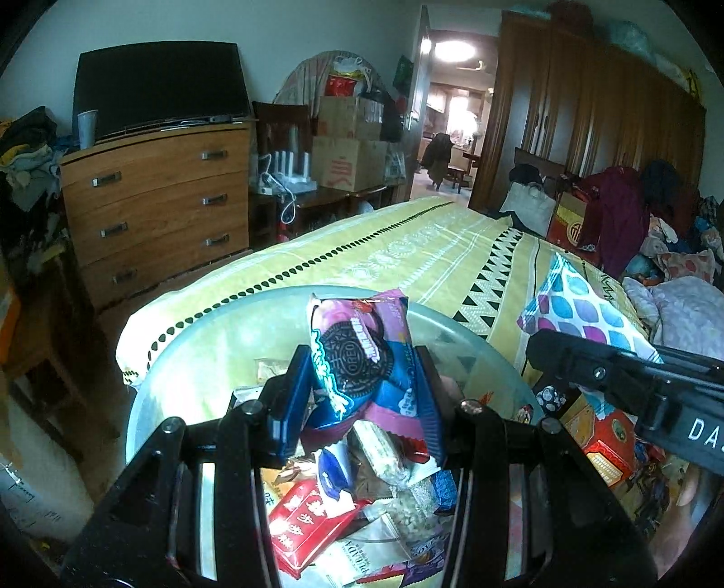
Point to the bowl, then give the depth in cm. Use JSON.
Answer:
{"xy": [199, 362], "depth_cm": 21.5}

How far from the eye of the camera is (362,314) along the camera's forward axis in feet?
0.367

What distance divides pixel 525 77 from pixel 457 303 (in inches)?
81.18

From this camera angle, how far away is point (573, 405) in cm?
35.6

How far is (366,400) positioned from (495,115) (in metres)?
2.292

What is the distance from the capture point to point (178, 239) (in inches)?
34.99

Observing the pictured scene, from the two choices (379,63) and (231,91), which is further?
(379,63)

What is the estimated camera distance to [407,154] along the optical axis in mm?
2335

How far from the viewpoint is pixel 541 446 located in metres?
0.054

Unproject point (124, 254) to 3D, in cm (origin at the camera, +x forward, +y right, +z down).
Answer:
(71.4, -82.0, -11.5)

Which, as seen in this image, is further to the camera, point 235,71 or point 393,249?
point 235,71

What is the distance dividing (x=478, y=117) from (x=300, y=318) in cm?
476.5

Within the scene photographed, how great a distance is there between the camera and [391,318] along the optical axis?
4.59 inches

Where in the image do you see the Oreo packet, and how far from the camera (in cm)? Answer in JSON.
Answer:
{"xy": [358, 358], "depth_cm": 9.7}

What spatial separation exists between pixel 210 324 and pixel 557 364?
264 millimetres

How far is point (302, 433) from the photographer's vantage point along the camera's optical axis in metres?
0.085

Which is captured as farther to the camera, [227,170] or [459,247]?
[227,170]

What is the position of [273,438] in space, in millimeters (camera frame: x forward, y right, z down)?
(67, -24, 43)

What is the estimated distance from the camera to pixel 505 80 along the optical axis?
4.727 ft
